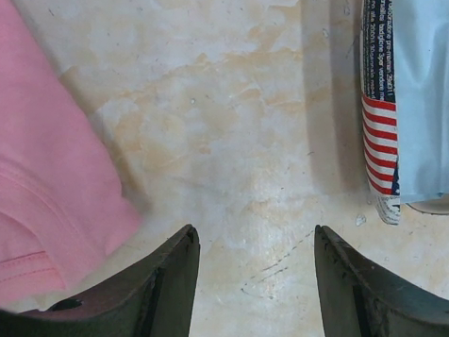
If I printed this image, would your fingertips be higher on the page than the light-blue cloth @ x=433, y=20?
no
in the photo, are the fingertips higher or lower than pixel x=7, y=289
higher
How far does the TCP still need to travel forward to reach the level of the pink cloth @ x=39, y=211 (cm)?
2 cm
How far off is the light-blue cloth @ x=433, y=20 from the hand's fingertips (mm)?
192 mm
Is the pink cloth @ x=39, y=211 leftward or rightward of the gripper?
left
